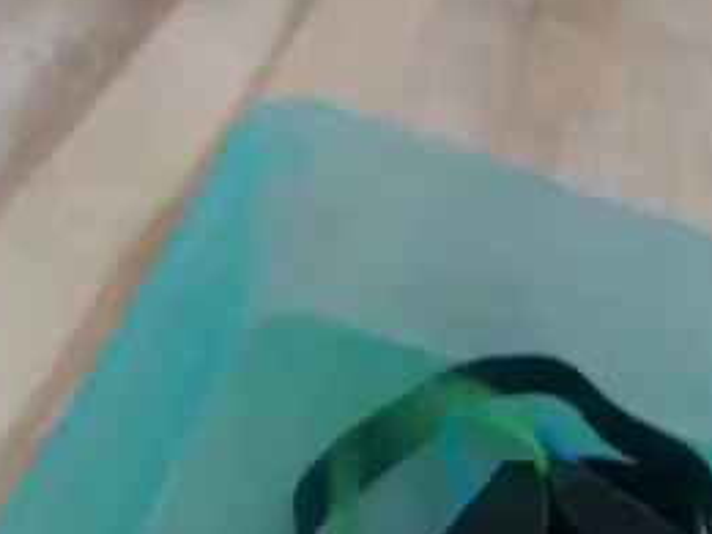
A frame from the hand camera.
camera depth of the spot at (442, 264) - 247 mm
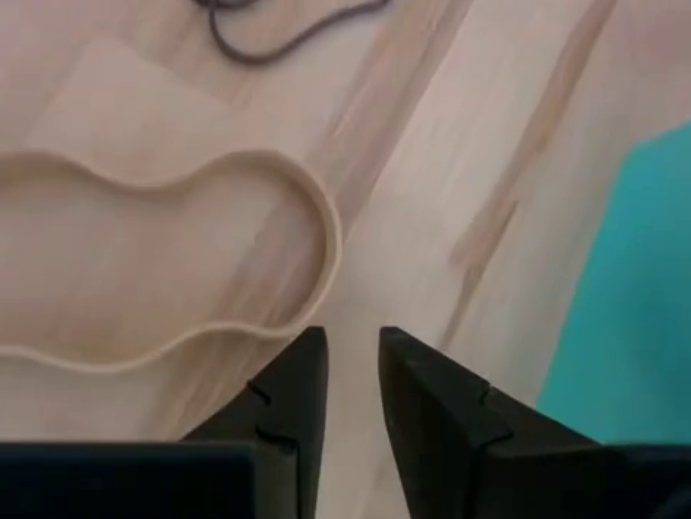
camera depth of the spot at (365, 381) - 147 mm
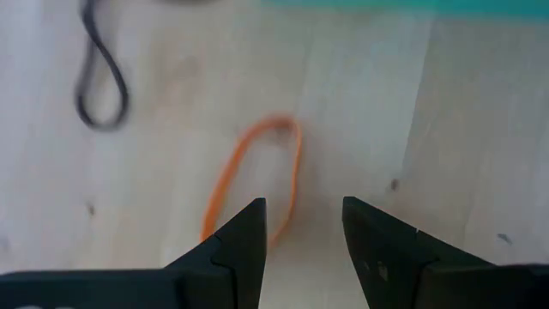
camera depth of the spot at (266, 152) - 119 mm
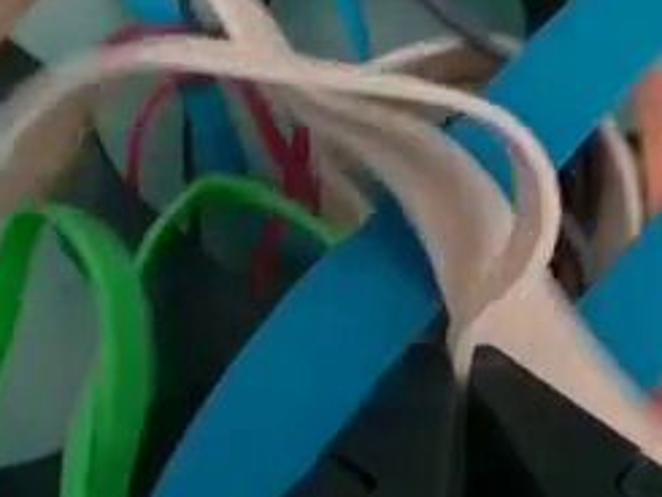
camera depth of the spot at (376, 60) - 143 mm
